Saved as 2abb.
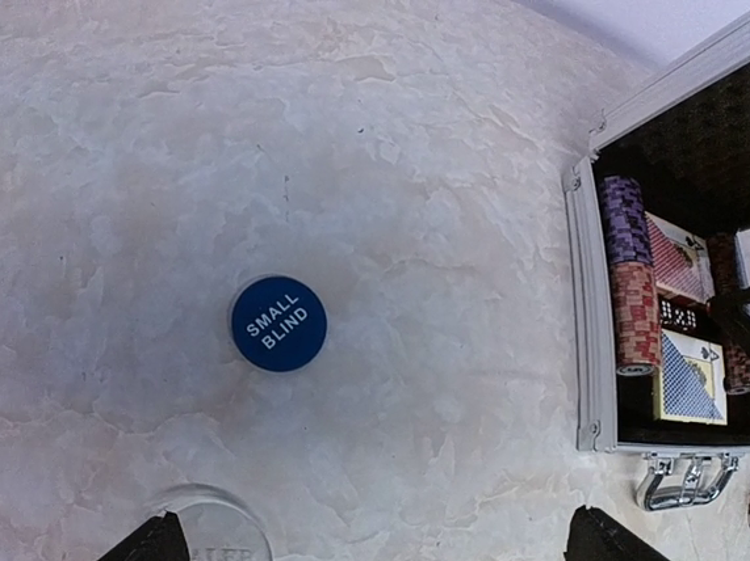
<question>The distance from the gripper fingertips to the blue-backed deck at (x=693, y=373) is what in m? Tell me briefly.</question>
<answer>The blue-backed deck at (x=693, y=373) sits 0.294 meters from the gripper's fingertips.</answer>
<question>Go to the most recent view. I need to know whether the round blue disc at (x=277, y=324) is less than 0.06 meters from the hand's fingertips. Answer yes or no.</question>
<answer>No.</answer>
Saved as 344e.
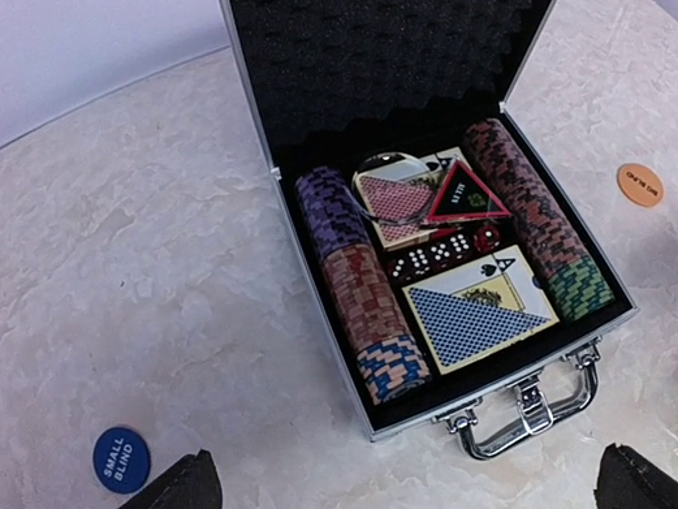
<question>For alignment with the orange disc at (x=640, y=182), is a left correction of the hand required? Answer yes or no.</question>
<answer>No.</answer>
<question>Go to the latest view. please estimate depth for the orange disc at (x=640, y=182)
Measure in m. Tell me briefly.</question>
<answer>In camera coordinates, the orange disc at (x=640, y=182) has a depth of 0.387 meters.</answer>
